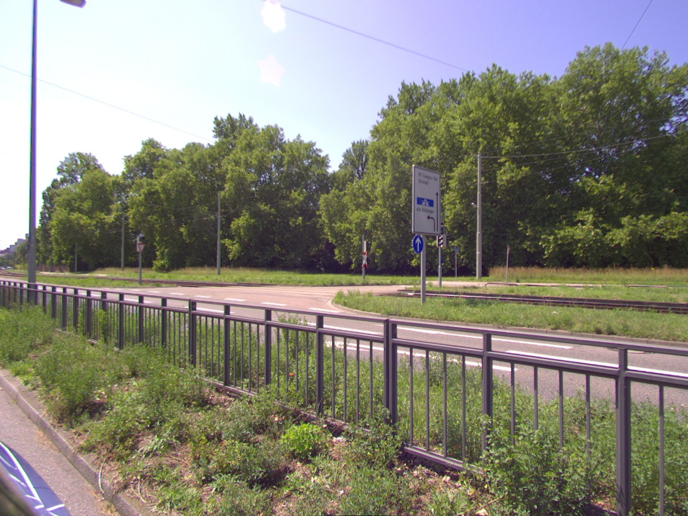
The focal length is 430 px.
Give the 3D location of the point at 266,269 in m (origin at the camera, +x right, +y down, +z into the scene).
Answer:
(-11.60, 1.66, 65.18)

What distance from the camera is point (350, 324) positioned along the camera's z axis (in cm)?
1180

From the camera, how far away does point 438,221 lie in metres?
14.3

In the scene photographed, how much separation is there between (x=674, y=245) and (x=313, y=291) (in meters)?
34.1

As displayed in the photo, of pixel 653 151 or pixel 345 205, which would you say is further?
pixel 345 205

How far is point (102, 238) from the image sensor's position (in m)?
80.7

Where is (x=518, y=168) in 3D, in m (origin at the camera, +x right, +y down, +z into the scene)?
(17.22, -8.58, 41.60)

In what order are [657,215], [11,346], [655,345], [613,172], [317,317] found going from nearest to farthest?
[11,346] → [655,345] → [317,317] → [657,215] → [613,172]

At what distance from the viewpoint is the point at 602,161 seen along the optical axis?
40.2 metres

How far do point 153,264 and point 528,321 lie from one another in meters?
72.8

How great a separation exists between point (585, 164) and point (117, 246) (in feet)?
252

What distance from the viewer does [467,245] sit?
138 ft

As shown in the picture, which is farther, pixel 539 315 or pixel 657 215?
pixel 657 215

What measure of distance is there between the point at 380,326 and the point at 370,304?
344cm

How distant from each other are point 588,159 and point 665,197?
734cm

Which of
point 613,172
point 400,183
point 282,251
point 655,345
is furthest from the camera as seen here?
point 282,251

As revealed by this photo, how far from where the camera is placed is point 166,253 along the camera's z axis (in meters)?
71.7

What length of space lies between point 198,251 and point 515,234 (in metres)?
48.2

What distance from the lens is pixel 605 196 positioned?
37.9 meters

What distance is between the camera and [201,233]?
216ft

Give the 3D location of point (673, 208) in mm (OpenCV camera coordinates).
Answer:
(28647, -4213, 36248)

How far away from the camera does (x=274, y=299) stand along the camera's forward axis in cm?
1975
